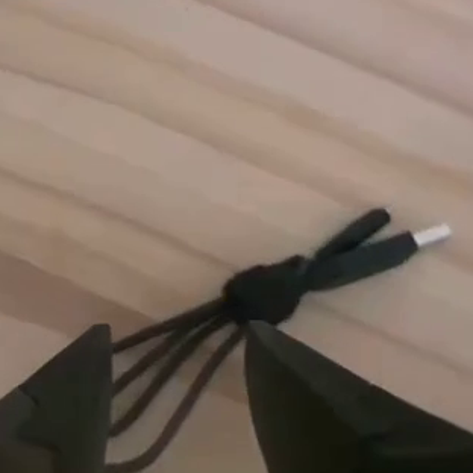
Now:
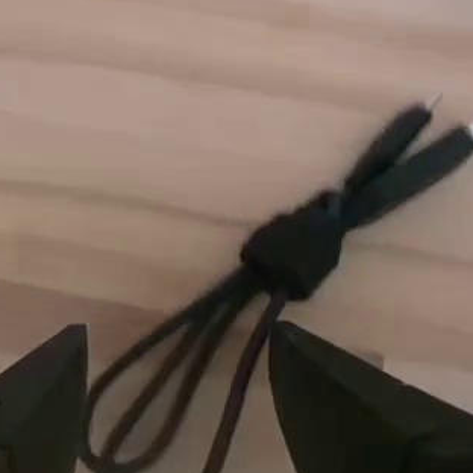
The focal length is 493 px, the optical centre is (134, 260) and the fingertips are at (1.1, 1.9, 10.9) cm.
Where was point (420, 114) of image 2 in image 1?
[382, 216]
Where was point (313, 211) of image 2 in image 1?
[285, 269]
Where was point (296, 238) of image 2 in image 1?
[267, 286]
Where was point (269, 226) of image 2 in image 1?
[249, 272]
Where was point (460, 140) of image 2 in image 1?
[406, 242]
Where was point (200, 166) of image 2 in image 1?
[205, 212]
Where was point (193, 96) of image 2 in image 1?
[210, 157]
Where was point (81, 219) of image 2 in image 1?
[105, 231]
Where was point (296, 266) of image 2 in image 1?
[261, 308]
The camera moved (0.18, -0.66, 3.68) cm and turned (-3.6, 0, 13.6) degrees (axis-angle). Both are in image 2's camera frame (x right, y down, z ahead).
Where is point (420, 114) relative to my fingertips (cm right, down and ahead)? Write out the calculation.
In image 1: (382, 216)
Lens distortion: small
Corrected for the turn = (382, 216) rotated by (3.6, 0, -13.6) degrees = (364, 127)
Parallax in x = 364 - 420 = -56 px
Pixels from centre = 364 - 134 = 230 px
Depth = (focal length * move right - pixels from centre * move ahead) / parallax = (493 * 0.18 - 230 * 3.68) / (-56) = (88.74 - 846.4) / (-56) = -757.66 / (-56) = 13.5 cm
Right of the camera = (x - centre x) * depth / focal length = (420 - 134) * 13.5 / 493 = 7.8 cm
Down from the camera = (y - centre y) * depth / focal length = (114 - 260) * 13.5 / 493 = -4.0 cm
Offset = (right, down, depth) - fingertips = (7.8, -4.0, 13.5) - (1.1, 1.9, 10.9) = (6.7, -5.9, 2.6) cm
Would closing now pinch that exact spot? no
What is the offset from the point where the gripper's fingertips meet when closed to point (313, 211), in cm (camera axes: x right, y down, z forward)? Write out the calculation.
In image 1: (285, 269)
Lens distortion: small
Corrected for the turn = (285, 269) rotated by (3.6, 0, -13.6) degrees = (280, 202)
Parallax in x = 280 - 313 = -33 px
Pixels from centre = 280 - 134 = 146 px
Depth = (focal length * move right - pixels from centre * move ahead) / parallax = (493 * 0.18 - 146 * 3.68) / (-33) = (88.74 - 537.28) / (-33) = -448.54 / (-33) = 13.6 cm
Right of the camera = (x - centre x) * depth / focal length = (313 - 134) * 13.6 / 493 = 4.9 cm
Down from the camera = (y - centre y) * depth / focal length = (211 - 260) * 13.6 / 493 = -1.4 cm
Offset = (right, down, depth) - fingertips = (4.9, -1.4, 13.6) - (1.1, 1.9, 10.9) = (3.8, -3.3, 2.7) cm
Would closing now pinch that exact spot? no
